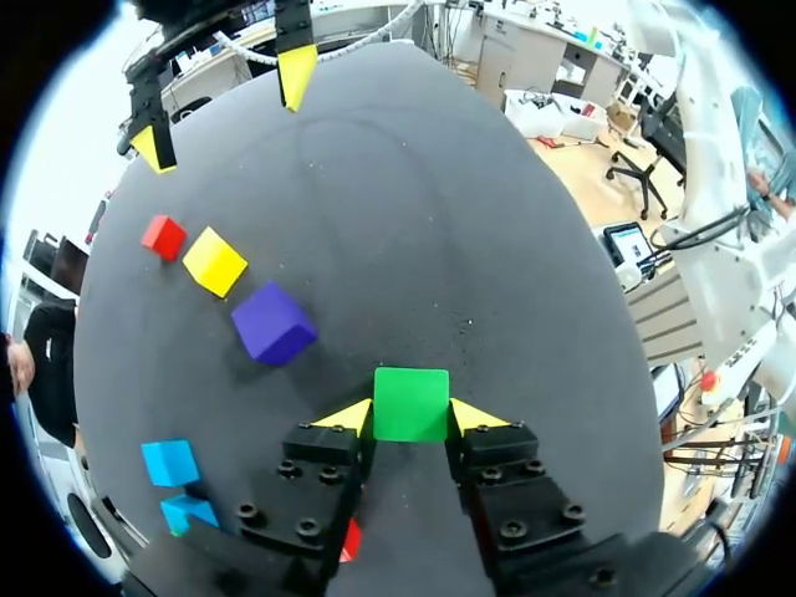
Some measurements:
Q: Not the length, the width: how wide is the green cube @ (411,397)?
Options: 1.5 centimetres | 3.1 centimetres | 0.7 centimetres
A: 3.1 centimetres
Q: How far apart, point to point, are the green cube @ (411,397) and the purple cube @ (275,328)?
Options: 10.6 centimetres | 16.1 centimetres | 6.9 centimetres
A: 6.9 centimetres
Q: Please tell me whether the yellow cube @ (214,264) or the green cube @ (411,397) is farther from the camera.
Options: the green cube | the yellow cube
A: the yellow cube
